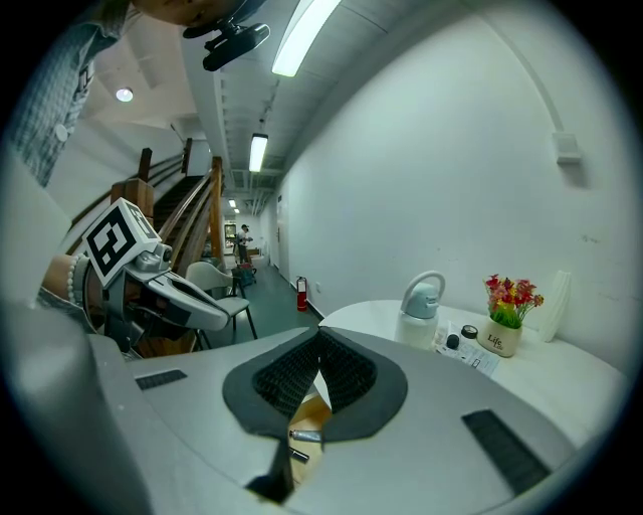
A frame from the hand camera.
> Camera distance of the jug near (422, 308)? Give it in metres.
The jug near (422, 308) sits about 0.24 meters away.
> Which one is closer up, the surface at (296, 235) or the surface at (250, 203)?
The surface at (296, 235), I think.
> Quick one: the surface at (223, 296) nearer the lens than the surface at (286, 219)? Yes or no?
Yes
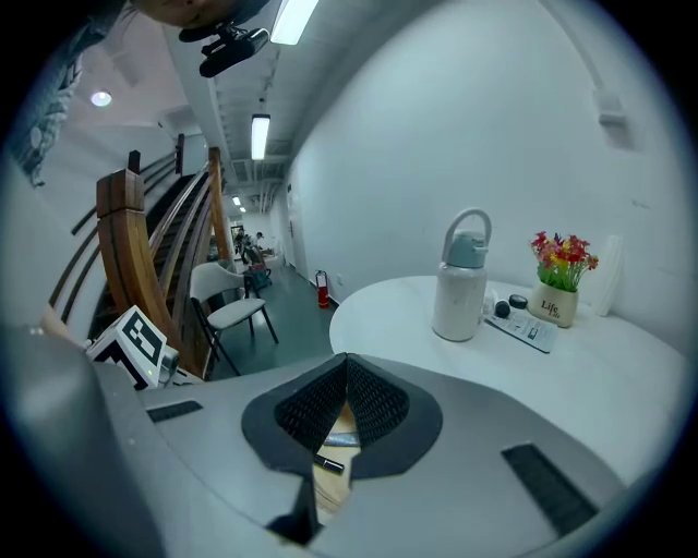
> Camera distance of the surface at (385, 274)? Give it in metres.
The surface at (385, 274) sits about 1.05 meters away.
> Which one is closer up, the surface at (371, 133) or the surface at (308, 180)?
The surface at (371, 133), I think.
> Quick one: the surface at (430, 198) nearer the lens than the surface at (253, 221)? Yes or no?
Yes
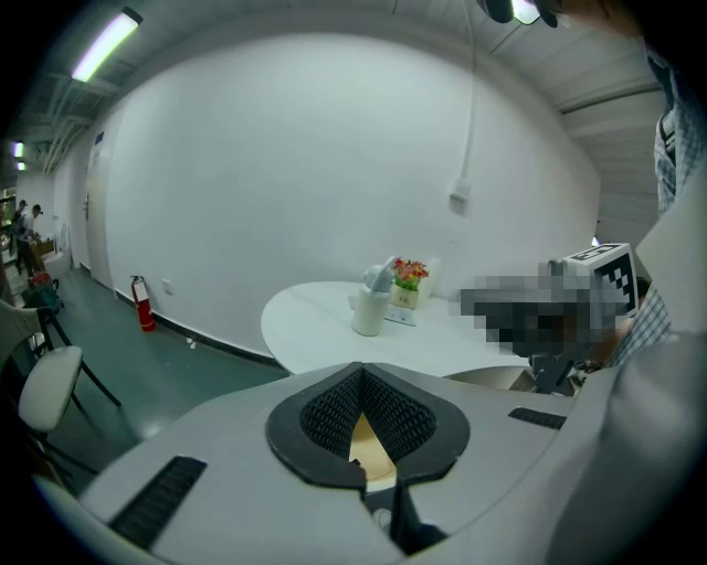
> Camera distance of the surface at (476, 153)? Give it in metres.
The surface at (476, 153) sits about 0.64 meters away.
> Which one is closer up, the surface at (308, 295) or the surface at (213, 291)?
The surface at (308, 295), I think.
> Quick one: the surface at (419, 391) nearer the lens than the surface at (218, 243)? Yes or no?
Yes
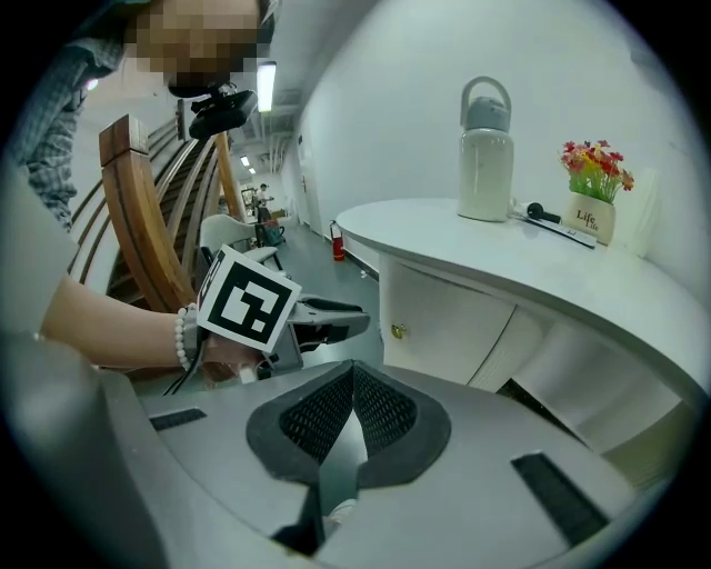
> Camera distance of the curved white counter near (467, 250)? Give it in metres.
The curved white counter near (467, 250) sits about 0.12 meters away.
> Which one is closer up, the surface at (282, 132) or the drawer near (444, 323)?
The drawer near (444, 323), I think.
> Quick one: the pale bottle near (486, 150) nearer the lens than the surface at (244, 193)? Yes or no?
Yes
